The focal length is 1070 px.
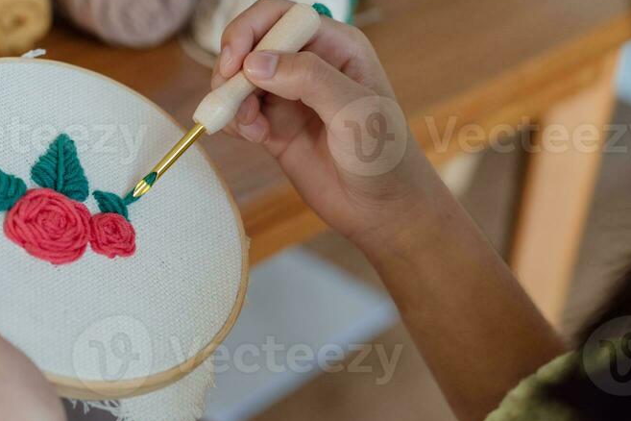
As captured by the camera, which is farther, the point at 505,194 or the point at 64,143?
the point at 505,194

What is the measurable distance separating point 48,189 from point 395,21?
506mm

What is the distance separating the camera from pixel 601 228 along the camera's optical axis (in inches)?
64.6

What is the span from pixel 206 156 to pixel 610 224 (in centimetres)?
27

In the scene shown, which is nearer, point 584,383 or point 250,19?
point 584,383

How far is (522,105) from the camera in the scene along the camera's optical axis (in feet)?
3.38

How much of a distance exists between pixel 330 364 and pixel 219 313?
1.05 metres

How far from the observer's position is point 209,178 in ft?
2.20

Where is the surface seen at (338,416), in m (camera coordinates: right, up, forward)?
(0.03, -0.30, 1.58)

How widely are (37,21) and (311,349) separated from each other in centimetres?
86

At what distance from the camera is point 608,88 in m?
1.19

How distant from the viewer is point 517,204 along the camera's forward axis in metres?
1.31

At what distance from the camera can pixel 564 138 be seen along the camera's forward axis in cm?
120

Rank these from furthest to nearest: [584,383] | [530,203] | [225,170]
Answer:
1. [530,203]
2. [225,170]
3. [584,383]

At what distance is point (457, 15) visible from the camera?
3.44 ft

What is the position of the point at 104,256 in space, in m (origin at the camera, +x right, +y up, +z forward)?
(-0.12, -0.03, 0.60)

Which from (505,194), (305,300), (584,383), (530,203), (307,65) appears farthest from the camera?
(505,194)

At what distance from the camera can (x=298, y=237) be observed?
0.84m

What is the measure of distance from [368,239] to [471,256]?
7 cm

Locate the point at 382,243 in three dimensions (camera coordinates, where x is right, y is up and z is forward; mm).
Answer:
(44, -22, 731)

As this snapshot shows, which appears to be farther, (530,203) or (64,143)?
(530,203)

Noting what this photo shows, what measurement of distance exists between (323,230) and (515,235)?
54 centimetres

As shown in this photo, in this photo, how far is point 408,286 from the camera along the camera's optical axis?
2.42 ft
